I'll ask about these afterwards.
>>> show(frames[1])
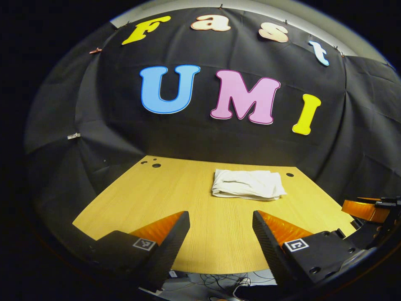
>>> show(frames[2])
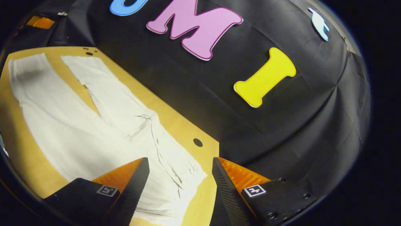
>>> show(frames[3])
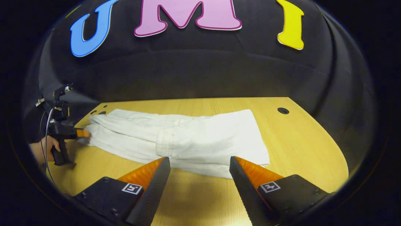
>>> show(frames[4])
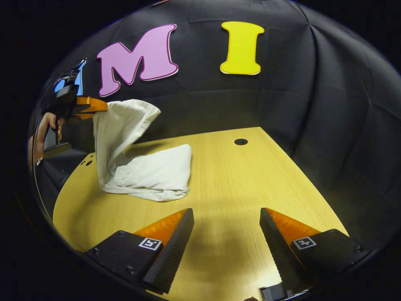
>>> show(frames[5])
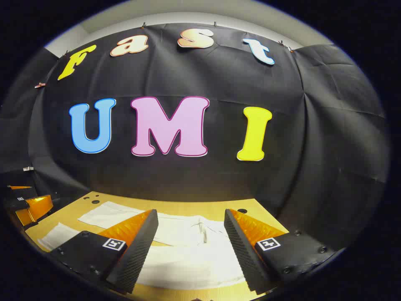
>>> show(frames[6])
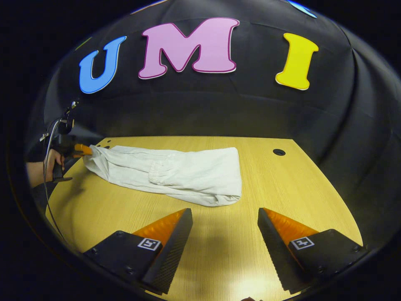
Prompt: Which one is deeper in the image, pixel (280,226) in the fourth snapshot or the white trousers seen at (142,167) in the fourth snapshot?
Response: the white trousers seen at (142,167) in the fourth snapshot

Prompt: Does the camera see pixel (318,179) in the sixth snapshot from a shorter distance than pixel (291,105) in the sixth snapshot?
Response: yes

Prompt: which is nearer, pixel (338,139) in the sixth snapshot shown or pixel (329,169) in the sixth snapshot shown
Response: pixel (338,139) in the sixth snapshot shown

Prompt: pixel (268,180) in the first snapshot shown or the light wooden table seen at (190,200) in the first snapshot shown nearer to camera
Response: the light wooden table seen at (190,200) in the first snapshot shown

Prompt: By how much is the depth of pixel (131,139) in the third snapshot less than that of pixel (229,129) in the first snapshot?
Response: 41 centimeters

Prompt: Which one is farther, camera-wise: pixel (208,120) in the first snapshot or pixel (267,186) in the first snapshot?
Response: pixel (208,120) in the first snapshot

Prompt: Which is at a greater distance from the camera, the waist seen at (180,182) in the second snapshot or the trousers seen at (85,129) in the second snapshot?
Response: the waist

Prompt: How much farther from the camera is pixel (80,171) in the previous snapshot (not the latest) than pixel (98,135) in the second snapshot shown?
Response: 28 centimeters

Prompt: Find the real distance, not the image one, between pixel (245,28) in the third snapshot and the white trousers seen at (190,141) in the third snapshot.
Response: 45 centimeters

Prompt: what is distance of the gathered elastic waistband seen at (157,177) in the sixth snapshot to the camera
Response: 37 centimeters

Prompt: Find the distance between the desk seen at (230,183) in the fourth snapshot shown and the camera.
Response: 35 centimeters

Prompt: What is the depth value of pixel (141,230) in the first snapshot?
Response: 10 centimeters

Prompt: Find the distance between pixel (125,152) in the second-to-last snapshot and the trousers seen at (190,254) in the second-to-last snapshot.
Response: 56 centimeters

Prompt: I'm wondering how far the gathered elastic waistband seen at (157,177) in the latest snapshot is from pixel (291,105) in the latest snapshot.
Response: 62 centimeters

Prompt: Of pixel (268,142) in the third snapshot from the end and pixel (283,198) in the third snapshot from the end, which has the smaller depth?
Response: pixel (283,198) in the third snapshot from the end

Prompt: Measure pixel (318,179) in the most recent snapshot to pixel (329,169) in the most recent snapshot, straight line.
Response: 34 centimeters

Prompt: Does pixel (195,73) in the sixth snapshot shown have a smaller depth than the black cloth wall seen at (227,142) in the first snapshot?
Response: yes

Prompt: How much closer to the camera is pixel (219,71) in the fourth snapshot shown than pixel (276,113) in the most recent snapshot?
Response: 7 centimeters

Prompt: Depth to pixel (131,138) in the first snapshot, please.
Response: 81 centimeters

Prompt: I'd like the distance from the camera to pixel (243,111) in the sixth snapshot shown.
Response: 52 centimeters

